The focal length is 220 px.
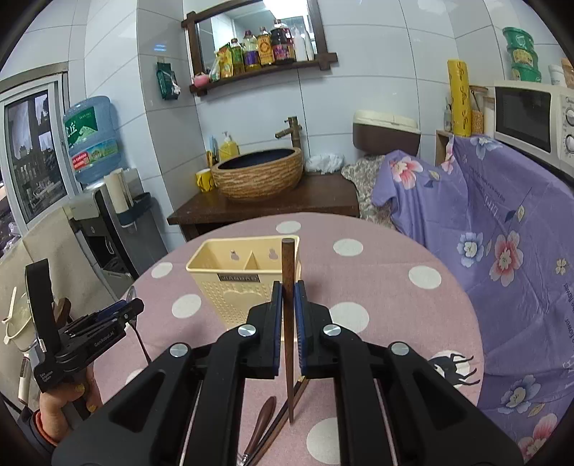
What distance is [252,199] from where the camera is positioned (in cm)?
81.6

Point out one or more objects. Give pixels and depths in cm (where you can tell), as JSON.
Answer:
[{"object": "wooden-handled utensil", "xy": [262, 423]}, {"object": "dark brown wooden chopstick", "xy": [288, 272], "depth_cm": 11.3}]

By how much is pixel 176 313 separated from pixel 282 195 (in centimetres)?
58.8

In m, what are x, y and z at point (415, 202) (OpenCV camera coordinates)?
(0.392, -0.090, 0.593)

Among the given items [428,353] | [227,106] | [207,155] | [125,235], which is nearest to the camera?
[428,353]

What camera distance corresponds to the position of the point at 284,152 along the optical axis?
0.994 m

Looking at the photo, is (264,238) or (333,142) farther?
(333,142)

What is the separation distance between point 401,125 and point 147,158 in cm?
110.3

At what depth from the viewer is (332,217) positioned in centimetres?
63.8

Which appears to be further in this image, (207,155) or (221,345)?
(207,155)

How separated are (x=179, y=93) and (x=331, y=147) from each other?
0.802 m

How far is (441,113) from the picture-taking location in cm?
80.8

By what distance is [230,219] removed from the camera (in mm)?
800

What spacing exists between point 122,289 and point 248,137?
3.504ft

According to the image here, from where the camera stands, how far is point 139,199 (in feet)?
2.653

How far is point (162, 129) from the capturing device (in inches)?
31.70

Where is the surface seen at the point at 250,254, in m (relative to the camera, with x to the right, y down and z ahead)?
(-0.053, 0.033, 0.308)

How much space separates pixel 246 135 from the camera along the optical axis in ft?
3.554
